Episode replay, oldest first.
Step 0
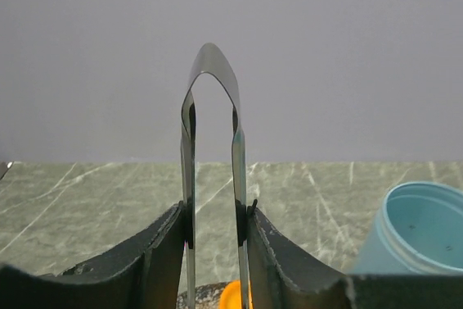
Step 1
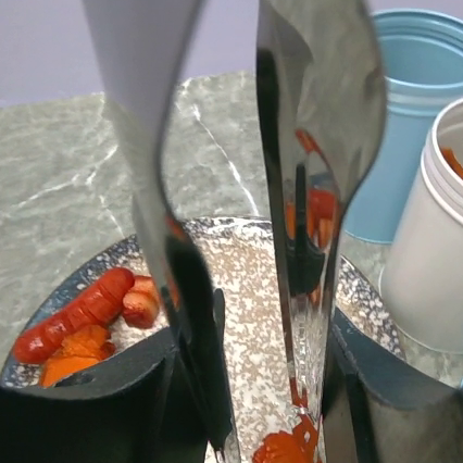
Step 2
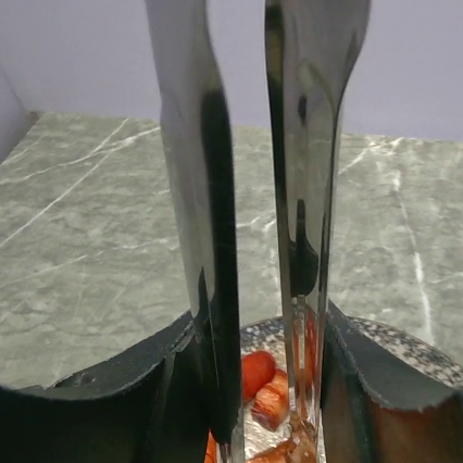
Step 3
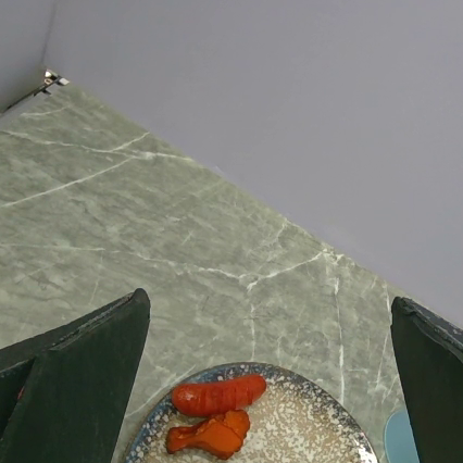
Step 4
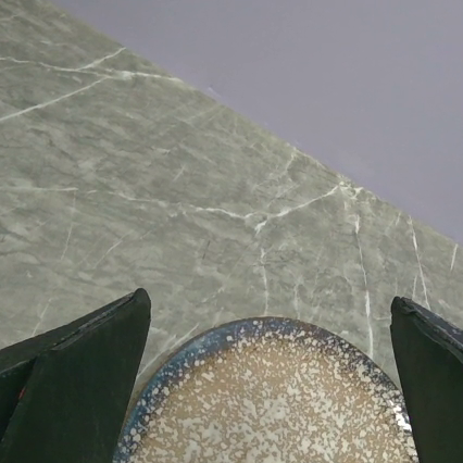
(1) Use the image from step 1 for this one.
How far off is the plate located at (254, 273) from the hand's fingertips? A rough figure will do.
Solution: 20 centimetres
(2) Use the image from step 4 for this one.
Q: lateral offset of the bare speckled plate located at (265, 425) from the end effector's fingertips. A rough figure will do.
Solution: 1 centimetre to the left
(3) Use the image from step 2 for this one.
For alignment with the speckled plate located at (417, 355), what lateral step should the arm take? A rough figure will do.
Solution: 10 centimetres to the right
